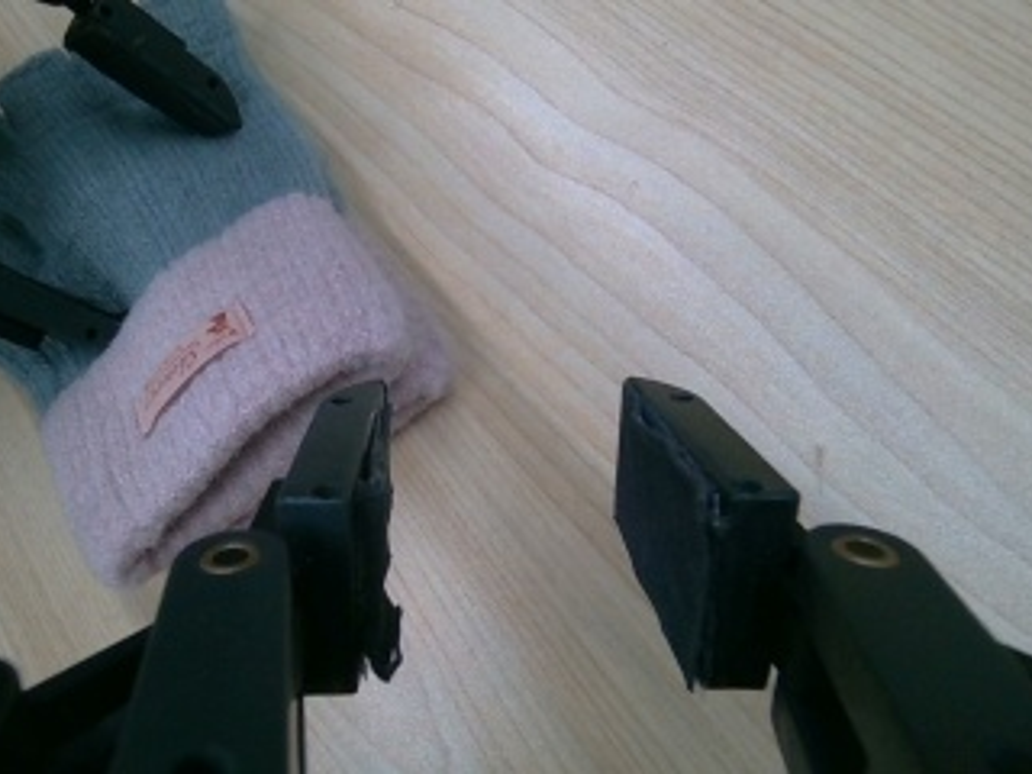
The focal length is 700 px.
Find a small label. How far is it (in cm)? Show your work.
Location: (227, 330)
Edges: (135, 416), (244, 311)
Size in the image = sqrt((244 - 135)^2 + (416 - 311)^2) = 151 px
Actual size: about 3.0 cm
Depth = focal length * actual size / size in the image = 700 * 3.0 / 151 = 13.9 cm
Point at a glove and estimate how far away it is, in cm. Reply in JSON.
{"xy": [185, 227], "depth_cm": 17.7}
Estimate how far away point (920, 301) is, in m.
0.150
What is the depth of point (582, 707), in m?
0.140
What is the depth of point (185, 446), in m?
0.131
